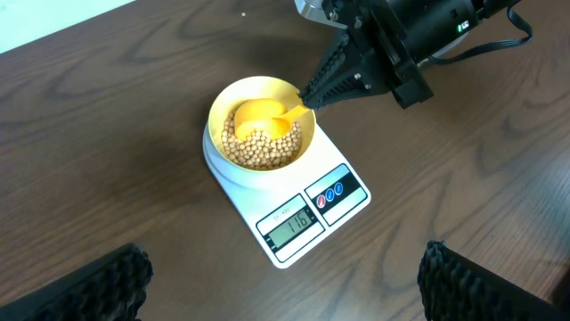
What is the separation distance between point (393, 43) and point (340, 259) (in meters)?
0.252

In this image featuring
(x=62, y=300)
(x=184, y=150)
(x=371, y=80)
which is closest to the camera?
(x=62, y=300)

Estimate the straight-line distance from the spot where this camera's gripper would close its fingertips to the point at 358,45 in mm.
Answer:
191

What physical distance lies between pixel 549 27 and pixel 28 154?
913mm

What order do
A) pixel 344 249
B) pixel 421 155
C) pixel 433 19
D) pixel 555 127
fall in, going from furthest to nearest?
pixel 555 127
pixel 421 155
pixel 344 249
pixel 433 19

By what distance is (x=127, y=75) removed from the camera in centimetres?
42.1

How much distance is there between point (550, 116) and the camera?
48.4 cm

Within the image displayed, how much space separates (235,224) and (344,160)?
0.161 meters

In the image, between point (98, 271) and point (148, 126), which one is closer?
point (98, 271)

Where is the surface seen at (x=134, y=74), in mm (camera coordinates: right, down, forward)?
(-226, -127, 423)

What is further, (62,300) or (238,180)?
(238,180)

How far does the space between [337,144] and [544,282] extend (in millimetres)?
323

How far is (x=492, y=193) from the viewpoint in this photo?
41.5cm

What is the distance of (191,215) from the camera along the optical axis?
0.356 m

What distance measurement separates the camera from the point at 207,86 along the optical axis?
0.428m

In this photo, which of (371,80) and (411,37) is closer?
(411,37)

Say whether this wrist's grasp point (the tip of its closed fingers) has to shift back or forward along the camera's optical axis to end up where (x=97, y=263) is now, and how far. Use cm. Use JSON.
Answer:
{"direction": "back", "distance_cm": 2.0}

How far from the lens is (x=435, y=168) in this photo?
419mm

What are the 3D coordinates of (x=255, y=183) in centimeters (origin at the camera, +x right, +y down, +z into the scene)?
(-3.7, 2.6, 33.3)

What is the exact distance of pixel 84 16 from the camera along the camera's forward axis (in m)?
0.446

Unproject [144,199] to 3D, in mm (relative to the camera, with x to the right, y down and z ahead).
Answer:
(-176, 47, 356)

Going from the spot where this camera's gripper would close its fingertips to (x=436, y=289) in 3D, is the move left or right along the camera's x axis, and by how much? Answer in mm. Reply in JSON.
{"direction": "right", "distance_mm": 48}

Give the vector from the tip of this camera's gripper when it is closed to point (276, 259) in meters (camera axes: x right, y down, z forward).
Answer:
(-0.012, 0.079, 0.237)

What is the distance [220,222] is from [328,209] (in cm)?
13.4

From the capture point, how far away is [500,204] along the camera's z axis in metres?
0.410

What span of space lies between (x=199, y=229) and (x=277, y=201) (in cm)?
10.1

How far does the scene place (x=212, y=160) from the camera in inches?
13.67
